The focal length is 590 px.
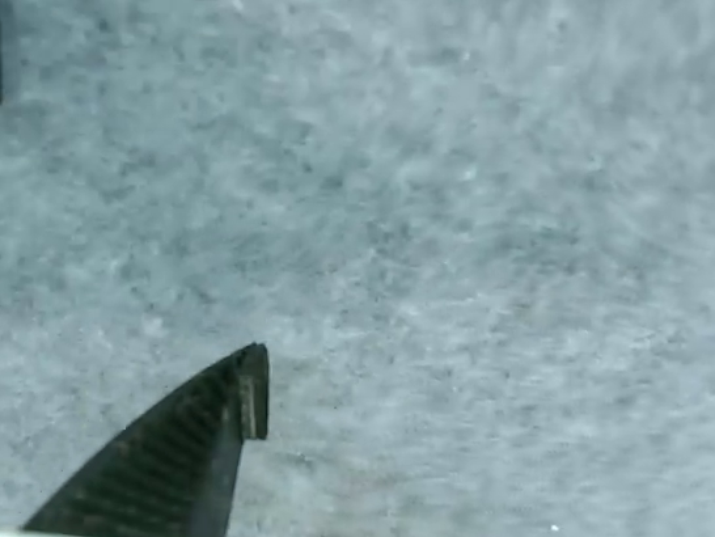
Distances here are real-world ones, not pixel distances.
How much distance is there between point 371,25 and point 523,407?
93mm

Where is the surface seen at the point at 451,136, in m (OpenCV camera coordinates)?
(0.019, -0.027, 0.121)

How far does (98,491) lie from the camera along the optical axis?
0.086 meters

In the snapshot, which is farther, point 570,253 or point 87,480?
point 570,253

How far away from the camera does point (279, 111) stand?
11.7 cm

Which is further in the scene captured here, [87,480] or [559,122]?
[559,122]

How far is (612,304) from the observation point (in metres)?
0.136

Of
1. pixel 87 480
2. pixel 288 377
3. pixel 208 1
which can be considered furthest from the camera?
pixel 288 377

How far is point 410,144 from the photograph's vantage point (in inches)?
4.75

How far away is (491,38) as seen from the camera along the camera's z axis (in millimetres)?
114

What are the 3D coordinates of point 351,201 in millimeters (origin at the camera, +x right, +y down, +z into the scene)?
(-1, -14, 125)

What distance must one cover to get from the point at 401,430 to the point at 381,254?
0.152 ft

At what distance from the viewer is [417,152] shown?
0.121 meters

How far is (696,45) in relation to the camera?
11.6 centimetres

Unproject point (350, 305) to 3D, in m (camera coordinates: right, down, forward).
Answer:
(-0.002, 0.008, 0.134)

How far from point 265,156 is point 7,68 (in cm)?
5.2

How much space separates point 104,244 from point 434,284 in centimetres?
7.2

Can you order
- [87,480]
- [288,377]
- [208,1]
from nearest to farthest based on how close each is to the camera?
[87,480]
[208,1]
[288,377]

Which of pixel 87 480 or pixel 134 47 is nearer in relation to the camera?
pixel 87 480

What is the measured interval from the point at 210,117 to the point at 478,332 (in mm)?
75

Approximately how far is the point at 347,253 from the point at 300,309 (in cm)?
1.7

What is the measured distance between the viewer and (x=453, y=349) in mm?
139

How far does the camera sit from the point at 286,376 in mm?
140
